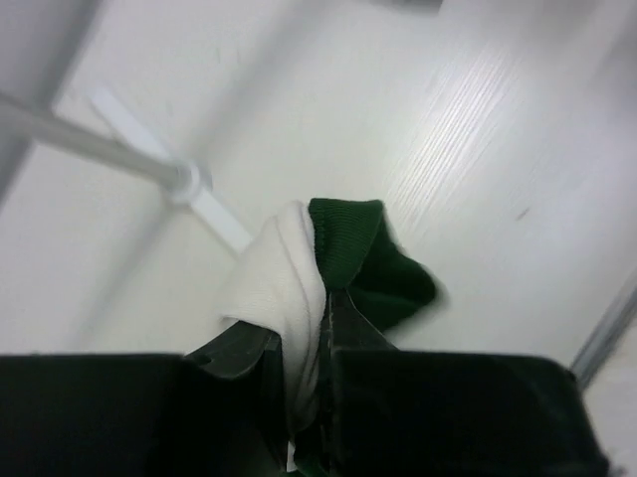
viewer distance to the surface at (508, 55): 40 cm
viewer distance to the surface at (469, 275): 41 cm
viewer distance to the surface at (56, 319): 52 cm
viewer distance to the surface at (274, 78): 46 cm
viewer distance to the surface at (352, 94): 44 cm
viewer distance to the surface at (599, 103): 38 cm
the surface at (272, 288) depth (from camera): 12 cm
